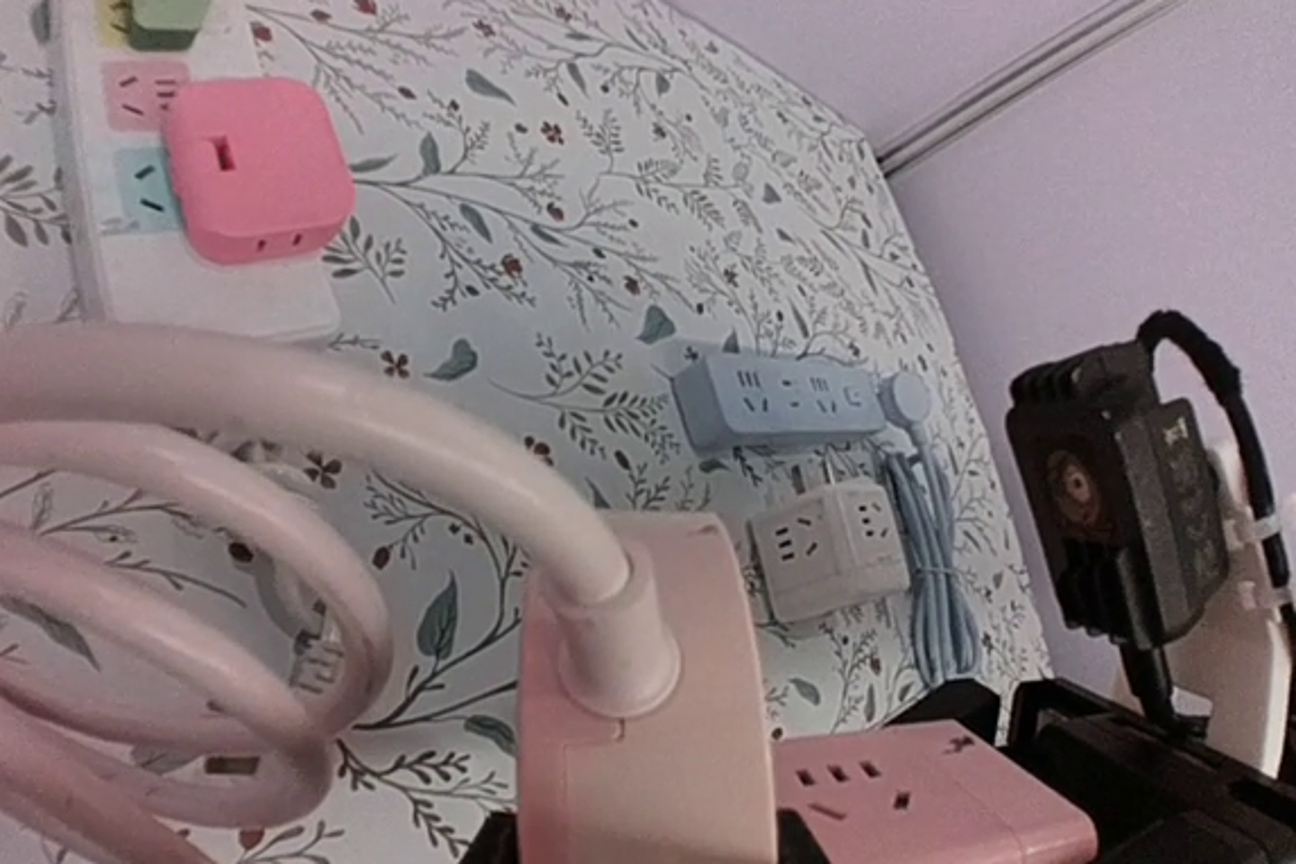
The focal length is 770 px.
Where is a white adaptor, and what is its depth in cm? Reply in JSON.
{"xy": [826, 543], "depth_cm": 35.4}
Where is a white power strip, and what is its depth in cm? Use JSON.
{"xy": [139, 270], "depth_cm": 19.0}
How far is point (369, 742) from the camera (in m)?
0.222
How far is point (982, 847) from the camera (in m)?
0.097
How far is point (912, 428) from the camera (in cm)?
48.9
